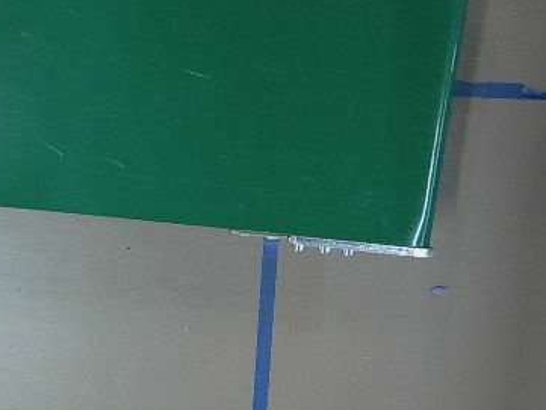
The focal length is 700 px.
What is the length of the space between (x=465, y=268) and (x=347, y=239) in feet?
0.411

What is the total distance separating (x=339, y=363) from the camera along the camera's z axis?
474 millimetres

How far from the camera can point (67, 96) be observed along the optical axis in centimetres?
36.4

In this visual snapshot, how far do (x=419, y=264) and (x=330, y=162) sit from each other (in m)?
0.125

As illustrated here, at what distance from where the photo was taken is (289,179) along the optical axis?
1.254ft

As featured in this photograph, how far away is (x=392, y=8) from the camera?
0.378 metres

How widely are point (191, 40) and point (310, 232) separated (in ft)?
0.397

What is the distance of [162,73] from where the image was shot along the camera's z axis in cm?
36.9

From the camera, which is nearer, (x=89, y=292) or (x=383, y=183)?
(x=383, y=183)

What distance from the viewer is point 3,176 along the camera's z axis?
36.4cm

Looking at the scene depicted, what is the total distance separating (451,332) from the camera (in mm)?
481

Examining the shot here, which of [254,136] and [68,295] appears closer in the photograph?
[254,136]

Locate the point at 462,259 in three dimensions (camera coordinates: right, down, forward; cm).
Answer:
(12.4, 3.6, 47.4)

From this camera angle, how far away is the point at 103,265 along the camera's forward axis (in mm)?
446

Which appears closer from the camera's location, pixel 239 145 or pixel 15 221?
pixel 239 145

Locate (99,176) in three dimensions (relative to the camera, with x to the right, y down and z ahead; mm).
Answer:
(-93, -16, 370)

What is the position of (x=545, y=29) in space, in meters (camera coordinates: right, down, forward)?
(0.170, -0.110, 0.459)

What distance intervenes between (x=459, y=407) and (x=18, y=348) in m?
0.302

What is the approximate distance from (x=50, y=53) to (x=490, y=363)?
1.142 ft

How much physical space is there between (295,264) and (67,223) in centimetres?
15.1

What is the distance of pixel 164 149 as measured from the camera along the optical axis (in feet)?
1.223

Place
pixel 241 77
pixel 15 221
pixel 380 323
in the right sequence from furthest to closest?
1. pixel 380 323
2. pixel 15 221
3. pixel 241 77

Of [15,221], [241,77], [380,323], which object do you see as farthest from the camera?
[380,323]
